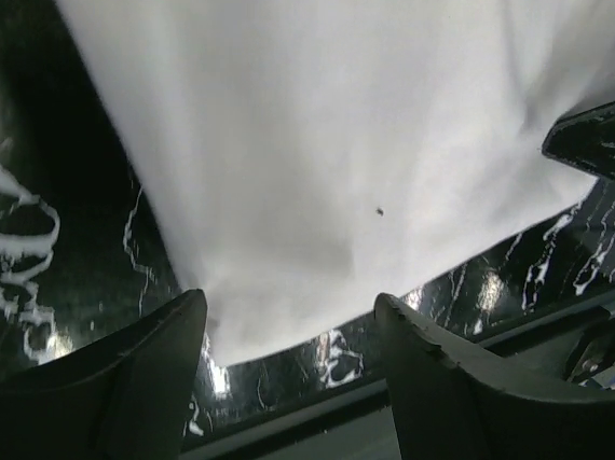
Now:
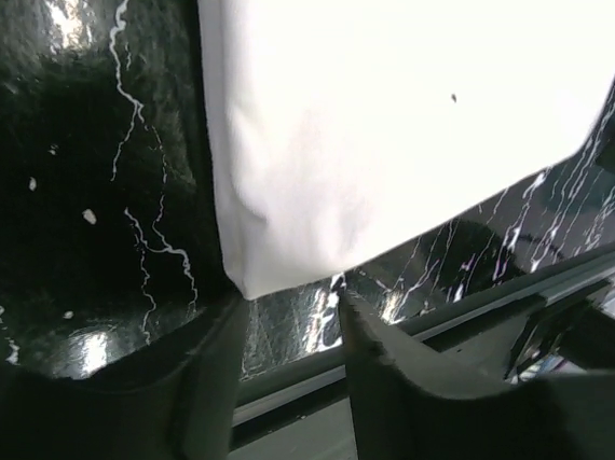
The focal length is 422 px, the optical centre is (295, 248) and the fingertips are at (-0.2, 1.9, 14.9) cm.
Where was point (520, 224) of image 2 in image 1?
[546, 261]
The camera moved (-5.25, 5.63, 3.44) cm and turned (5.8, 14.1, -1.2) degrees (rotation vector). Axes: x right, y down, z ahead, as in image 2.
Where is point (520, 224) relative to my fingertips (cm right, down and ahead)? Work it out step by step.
Same point in image 1: (546, 261)
Lens distortion: small
Without the rotation = (546, 261) rotated by (-5.8, -14.1, 1.2) degrees = (422, 304)
Shift in x = 422 - 520 = -98 px
Pixels from centre = 422 - 295 = 127 px
Depth = (focal length × move right - pixels from centre × move ahead) / shift = (422 × (-5.25) - 127 × 3.44) / (-98) = (-2215.5 - 436.88) / (-98) = -2652.38 / (-98) = 27.1 cm
Right of the camera ≈ 14.6 cm
Down from the camera ≈ -1.6 cm
From the fingertips = (right, down, depth) - fingertips = (14.6, -1.6, 27.1) - (-0.2, 1.9, 14.9) = (14.8, -3.5, 12.2) cm
Between the fingers? no
